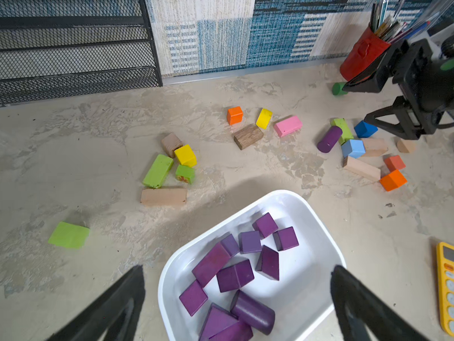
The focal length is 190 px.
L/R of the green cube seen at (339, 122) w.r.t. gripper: right
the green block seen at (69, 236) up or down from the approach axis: down
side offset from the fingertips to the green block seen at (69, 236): 24.4 cm left
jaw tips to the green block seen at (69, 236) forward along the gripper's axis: 14.0 cm
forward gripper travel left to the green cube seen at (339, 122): 38.0 cm
